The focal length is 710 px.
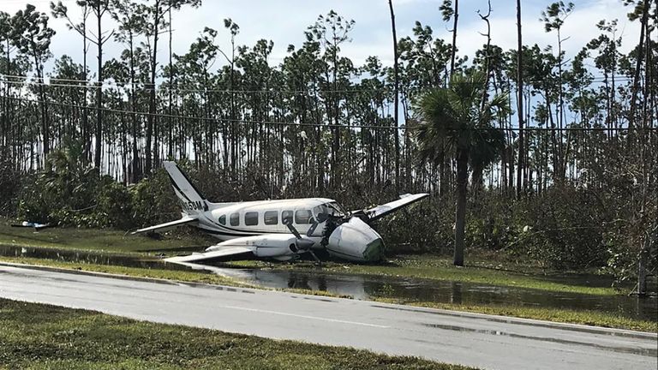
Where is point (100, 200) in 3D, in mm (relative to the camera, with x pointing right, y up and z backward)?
(-14369, -998, -44719)

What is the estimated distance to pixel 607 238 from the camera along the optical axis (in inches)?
913

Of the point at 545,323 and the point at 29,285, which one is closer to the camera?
the point at 545,323

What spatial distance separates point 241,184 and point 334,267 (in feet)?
56.2

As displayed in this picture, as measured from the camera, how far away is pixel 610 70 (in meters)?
58.5

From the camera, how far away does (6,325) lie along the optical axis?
11.7 meters

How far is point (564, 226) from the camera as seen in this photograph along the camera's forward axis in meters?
27.5

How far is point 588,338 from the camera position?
1161 cm

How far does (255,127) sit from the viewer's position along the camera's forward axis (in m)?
76.8

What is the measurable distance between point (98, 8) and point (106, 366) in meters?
57.3

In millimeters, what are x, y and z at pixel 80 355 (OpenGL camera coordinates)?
(-3369, -2302, -9617)

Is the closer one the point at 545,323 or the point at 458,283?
the point at 545,323

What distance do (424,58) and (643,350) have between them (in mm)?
53317

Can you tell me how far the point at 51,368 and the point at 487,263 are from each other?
76.8ft

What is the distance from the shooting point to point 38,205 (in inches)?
1908

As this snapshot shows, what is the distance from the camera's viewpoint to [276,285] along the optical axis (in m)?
21.0

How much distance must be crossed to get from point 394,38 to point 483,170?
2207 centimetres

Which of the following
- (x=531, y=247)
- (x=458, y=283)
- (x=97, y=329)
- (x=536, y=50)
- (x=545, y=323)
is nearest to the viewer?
(x=97, y=329)

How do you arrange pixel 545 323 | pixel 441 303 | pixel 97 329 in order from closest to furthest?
pixel 97 329 < pixel 545 323 < pixel 441 303

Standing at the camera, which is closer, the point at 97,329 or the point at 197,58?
the point at 97,329

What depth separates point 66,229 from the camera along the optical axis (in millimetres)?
44750

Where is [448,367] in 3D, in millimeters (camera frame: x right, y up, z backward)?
(1523, -2331, -9055)

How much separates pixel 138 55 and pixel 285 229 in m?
50.5
